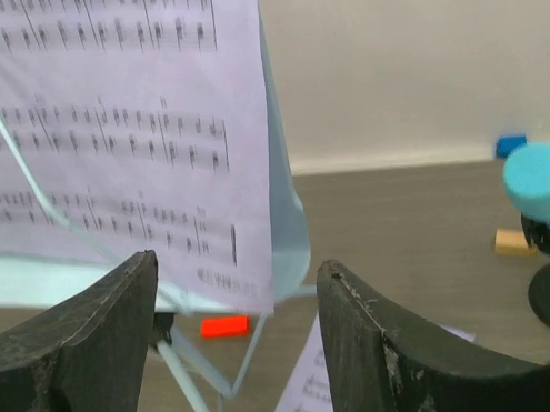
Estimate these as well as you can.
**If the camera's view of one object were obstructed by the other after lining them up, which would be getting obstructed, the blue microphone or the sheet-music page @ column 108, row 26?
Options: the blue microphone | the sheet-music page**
the blue microphone

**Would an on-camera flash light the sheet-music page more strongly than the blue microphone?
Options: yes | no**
yes

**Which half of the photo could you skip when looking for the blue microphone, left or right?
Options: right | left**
left

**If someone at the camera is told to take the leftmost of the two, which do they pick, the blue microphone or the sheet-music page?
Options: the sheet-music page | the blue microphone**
the sheet-music page

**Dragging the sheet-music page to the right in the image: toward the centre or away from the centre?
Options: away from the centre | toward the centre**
toward the centre

